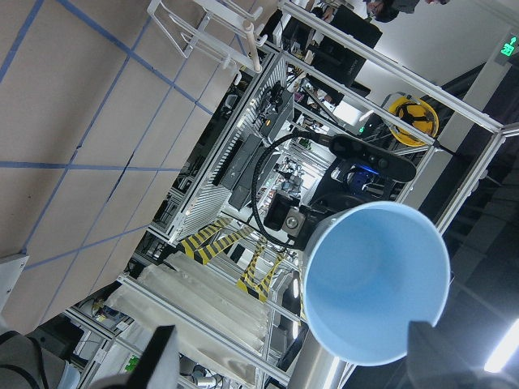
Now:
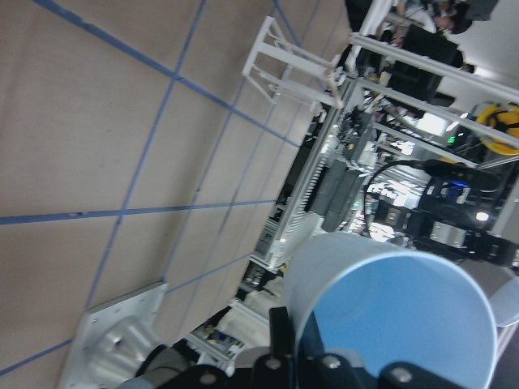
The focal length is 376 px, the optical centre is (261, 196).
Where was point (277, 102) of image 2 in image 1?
[189, 56]
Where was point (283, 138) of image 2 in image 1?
[194, 101]
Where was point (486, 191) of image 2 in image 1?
[400, 182]
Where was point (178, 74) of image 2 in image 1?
out of view
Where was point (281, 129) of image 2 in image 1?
[193, 90]
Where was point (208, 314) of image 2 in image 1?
[88, 292]
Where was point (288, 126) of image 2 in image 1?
[201, 89]
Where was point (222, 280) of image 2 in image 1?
[111, 253]
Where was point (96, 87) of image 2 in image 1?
out of view
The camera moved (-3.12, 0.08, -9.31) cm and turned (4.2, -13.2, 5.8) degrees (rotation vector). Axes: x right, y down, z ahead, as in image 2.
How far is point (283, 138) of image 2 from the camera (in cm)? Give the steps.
Match in image 1: (194, 101)
Lens distortion: small
Without the rotation = (194, 101) rotated by (-4.2, 13.2, -5.8) degrees = (274, 134)
Parallax in x = 274 - 283 = -9 px, too small to triangulate
Estimated depth ~ 124.5 cm
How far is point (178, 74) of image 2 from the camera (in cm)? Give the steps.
Match in image 1: out of view, so can't triangulate
Estimated depth ~ 59.1 cm
